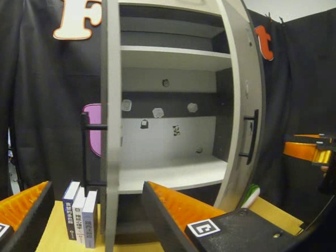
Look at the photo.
The front-to-back separation from the spot at 33,200 back to the cabinet at pixel 173,68 is 622 millimeters.
The camera is separated from the spot at 192,91 by 783 millimeters.
The 3D distance between the cabinet at pixel 173,68 and the spot at 184,205 comes to 681 millimeters.
Of the spot at 184,205 and the spot at 92,76, the shallower in depth is the spot at 184,205.
